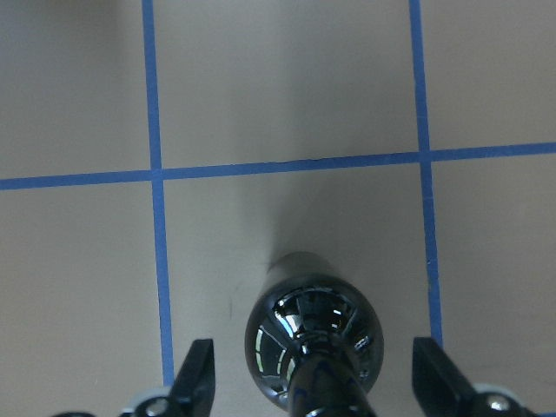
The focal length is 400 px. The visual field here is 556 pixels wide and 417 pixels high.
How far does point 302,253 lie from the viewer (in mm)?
352

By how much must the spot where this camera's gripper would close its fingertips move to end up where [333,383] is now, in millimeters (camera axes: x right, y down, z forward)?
(5, -1, -29)

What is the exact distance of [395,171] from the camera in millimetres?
360

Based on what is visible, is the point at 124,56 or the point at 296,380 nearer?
the point at 296,380

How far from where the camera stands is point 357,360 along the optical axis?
0.180 meters

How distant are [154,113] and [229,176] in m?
0.089

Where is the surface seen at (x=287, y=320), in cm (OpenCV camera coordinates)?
(0.3, 5.4, 19.1)

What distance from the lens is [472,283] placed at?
14.08 inches

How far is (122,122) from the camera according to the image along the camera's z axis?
36.3 cm

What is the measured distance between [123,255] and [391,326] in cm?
24.8

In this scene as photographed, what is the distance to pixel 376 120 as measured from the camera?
0.361 metres

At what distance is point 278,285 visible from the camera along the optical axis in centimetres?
20.7

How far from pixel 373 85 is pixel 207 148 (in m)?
0.160

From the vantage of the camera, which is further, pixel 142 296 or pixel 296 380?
pixel 142 296

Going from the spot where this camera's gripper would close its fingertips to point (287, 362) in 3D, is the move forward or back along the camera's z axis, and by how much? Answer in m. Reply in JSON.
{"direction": "forward", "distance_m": 0.022}

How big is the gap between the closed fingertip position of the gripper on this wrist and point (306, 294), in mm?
39

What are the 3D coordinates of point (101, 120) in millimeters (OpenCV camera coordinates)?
(-163, -79, 363)

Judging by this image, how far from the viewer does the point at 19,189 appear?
0.363 metres

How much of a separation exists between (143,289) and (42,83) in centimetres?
20.9

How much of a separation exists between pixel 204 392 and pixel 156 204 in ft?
0.832

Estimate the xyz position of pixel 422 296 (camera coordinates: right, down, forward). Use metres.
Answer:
(0.125, 0.079, 0.358)

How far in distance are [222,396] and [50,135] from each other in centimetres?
28.2

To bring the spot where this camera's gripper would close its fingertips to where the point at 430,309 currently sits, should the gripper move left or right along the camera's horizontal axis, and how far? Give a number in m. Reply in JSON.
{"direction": "right", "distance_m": 0.121}

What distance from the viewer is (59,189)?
36.3cm

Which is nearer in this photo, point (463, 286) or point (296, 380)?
point (296, 380)
